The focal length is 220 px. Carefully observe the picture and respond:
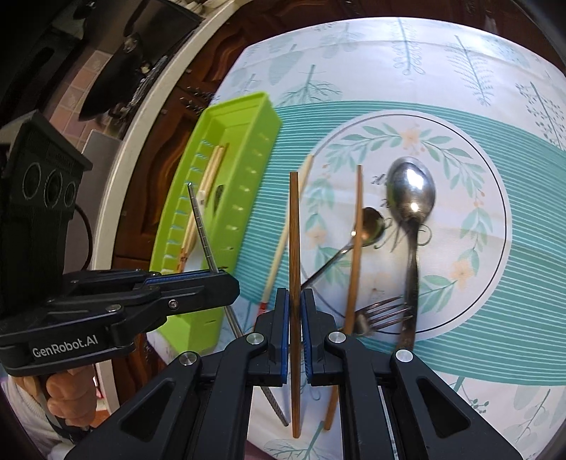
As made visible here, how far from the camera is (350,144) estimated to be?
0.605 feet

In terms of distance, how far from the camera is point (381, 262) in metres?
0.158

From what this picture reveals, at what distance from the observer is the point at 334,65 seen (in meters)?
0.209

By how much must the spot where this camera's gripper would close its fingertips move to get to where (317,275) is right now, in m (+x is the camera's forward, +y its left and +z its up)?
(0.052, -0.020, 0.010)

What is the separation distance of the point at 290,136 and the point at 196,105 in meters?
0.376

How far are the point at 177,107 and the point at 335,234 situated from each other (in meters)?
0.473

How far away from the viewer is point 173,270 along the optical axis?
0.880 ft

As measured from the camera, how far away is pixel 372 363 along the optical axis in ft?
0.222

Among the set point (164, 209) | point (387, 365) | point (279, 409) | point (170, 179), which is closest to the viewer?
point (387, 365)

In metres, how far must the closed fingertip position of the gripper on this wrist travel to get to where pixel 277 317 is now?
0.037

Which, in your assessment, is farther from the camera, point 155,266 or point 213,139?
point 213,139

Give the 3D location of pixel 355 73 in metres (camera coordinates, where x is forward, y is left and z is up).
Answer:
(0.192, -0.075, 0.201)

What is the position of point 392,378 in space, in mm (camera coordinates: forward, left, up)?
(62, -37, -49)

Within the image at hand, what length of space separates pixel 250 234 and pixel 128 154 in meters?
0.333

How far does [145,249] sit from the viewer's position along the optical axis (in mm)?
411

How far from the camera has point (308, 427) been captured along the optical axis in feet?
0.518

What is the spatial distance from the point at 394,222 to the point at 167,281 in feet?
0.526

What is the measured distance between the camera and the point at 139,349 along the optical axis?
1.285ft

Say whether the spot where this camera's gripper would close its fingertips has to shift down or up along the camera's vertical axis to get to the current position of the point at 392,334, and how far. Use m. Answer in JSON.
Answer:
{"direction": "down", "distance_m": 0.033}

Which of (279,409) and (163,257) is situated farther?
(163,257)

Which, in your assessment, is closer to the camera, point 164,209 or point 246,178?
point 246,178

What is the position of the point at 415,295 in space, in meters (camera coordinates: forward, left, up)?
(0.136, -0.088, -0.037)

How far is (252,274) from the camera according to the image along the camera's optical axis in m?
0.216

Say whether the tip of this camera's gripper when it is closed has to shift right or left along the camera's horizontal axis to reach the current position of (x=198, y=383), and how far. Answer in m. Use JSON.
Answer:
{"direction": "left", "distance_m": 0.034}

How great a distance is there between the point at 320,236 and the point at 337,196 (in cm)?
3.8

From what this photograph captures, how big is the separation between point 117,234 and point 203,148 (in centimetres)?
27.3

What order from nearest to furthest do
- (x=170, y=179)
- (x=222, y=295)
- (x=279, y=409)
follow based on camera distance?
(x=222, y=295) → (x=279, y=409) → (x=170, y=179)
